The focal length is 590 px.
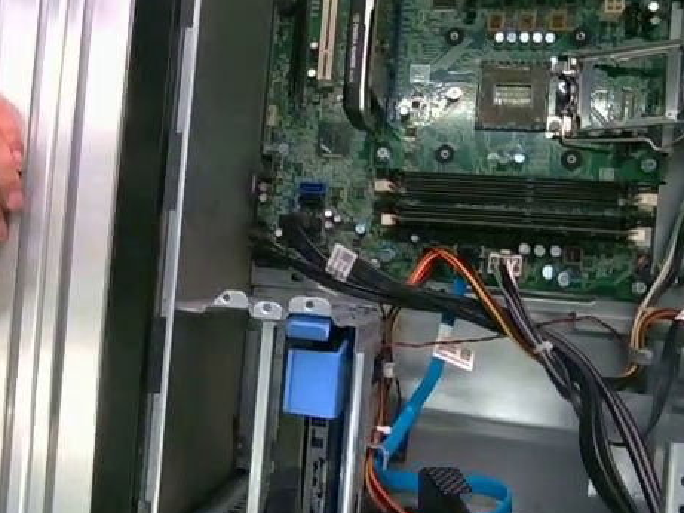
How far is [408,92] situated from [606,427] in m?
0.228

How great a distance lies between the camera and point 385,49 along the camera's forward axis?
339 mm

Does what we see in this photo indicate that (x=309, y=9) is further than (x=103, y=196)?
No

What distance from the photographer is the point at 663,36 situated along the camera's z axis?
13.87 inches

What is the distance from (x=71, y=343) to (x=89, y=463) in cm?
9.1

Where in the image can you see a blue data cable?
[410, 409]

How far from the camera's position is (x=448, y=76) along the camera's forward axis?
1.235ft

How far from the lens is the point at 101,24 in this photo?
0.450 metres

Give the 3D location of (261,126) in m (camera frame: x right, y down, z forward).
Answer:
(-0.053, -0.086, 0.392)

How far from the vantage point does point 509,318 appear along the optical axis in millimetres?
313

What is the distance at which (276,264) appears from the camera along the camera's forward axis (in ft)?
1.289

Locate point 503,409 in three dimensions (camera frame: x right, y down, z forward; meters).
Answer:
(0.104, 0.099, 0.379)

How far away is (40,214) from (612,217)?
40.7cm

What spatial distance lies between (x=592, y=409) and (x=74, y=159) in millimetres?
395

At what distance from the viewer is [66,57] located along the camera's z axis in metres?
0.454

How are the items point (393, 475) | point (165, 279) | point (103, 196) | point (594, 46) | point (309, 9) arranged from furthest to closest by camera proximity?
point (103, 196) > point (309, 9) > point (594, 46) > point (393, 475) > point (165, 279)

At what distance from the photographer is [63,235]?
447mm

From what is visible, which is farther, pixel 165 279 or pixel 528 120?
pixel 528 120
